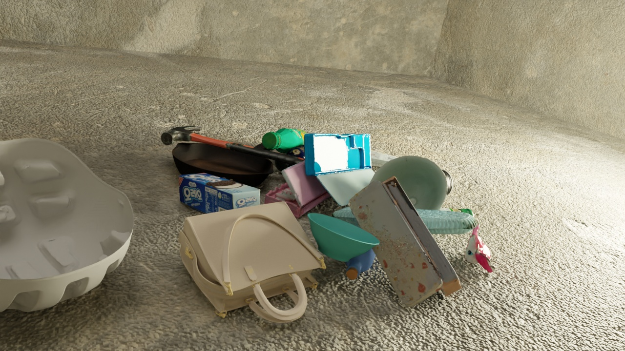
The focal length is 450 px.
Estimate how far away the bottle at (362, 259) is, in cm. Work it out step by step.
Edge pixels: (378, 240), (348, 278)
Real span ≈ 8.2 cm
Span in the image = √((378 − 348)² + (278 − 240)²) = 48 px
Depth = focal length × real span / span in the image = 450 × 8.2 / 48 = 76.9 cm
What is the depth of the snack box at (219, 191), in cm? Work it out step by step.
Edge pixels: (179, 193), (260, 193)
Real span ≈ 14.8 cm
Span in the image = 260 − 179 = 81 px
Depth = focal length × real span / span in the image = 450 × 14.8 / 81 = 82.2 cm
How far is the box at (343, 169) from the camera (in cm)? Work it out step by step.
Edge pixels: (339, 134), (339, 205)
Real span ≈ 16.2 cm
Span in the image = 205 − 134 = 71 px
Depth = focal length × real span / span in the image = 450 × 16.2 / 71 = 102.7 cm
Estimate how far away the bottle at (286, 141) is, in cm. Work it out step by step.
Edge pixels: (261, 140), (303, 140)
Real span ≈ 11.2 cm
Span in the image = 303 − 261 = 42 px
Depth = focal length × real span / span in the image = 450 × 11.2 / 42 = 120.0 cm
